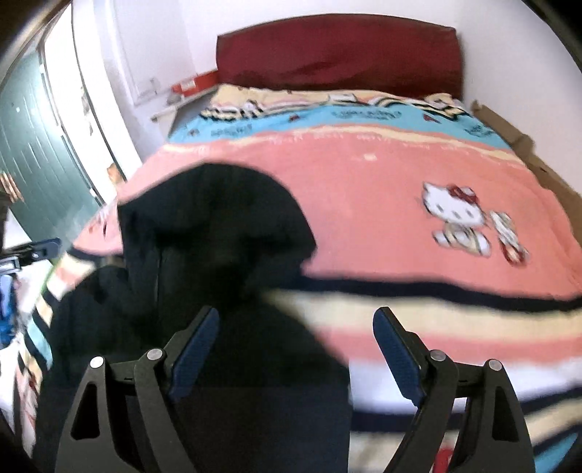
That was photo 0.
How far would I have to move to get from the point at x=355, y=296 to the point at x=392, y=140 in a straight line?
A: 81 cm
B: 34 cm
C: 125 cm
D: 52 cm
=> D
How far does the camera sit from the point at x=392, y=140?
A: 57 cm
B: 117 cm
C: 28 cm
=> A
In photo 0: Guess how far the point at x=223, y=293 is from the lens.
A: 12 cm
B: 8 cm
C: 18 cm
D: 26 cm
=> D
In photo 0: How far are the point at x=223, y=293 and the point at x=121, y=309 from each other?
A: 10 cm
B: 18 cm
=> B
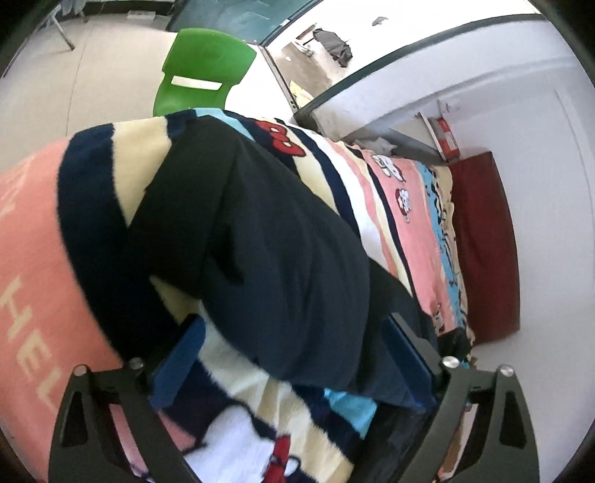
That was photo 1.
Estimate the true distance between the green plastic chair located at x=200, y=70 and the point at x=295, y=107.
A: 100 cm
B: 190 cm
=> A
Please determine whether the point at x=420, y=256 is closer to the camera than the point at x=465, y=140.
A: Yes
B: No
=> A
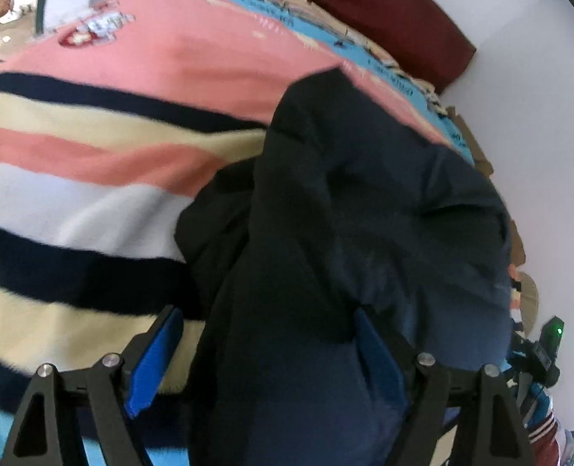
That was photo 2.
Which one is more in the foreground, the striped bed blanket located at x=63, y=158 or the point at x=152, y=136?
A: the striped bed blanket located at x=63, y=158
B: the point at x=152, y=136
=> A
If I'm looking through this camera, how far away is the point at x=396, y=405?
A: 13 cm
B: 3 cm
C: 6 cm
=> C
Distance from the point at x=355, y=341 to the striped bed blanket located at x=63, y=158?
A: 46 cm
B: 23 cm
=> B
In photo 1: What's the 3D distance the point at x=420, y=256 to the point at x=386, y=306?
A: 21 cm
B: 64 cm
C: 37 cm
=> C
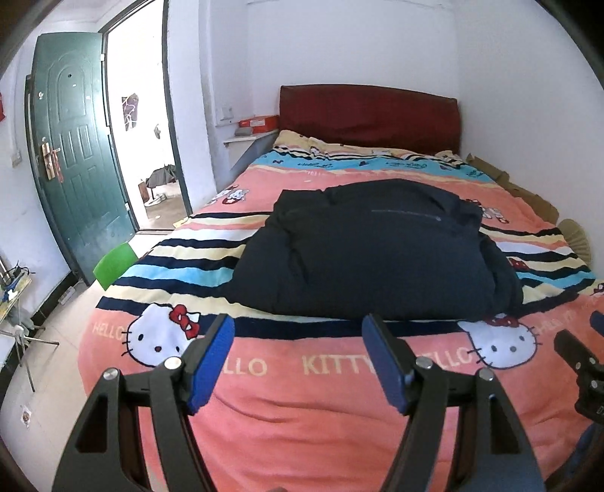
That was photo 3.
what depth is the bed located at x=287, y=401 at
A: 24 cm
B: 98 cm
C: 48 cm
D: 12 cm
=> A
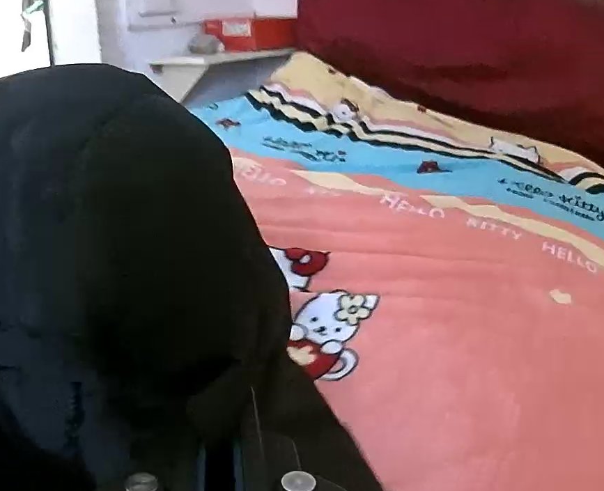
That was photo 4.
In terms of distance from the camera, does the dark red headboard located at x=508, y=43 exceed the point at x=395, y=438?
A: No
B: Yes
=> B
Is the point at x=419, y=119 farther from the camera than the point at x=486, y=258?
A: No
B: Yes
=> B
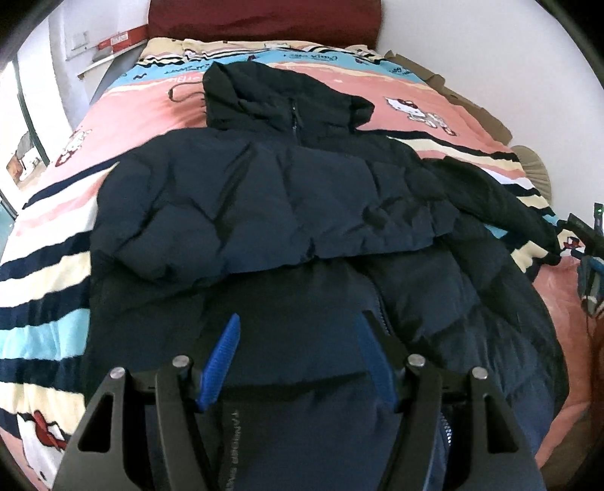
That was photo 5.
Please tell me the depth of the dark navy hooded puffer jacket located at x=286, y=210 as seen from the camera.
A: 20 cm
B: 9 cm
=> A
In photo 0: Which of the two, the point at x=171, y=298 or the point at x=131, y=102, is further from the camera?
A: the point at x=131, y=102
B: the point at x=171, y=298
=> A
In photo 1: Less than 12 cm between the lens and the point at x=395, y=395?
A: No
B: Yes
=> A
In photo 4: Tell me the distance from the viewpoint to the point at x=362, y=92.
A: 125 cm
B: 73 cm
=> A
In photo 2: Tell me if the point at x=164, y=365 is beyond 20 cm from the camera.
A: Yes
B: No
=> B
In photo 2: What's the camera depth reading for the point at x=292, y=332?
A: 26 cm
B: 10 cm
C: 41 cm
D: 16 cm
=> B
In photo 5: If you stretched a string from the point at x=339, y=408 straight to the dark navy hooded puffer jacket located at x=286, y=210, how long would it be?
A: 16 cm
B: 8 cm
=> A
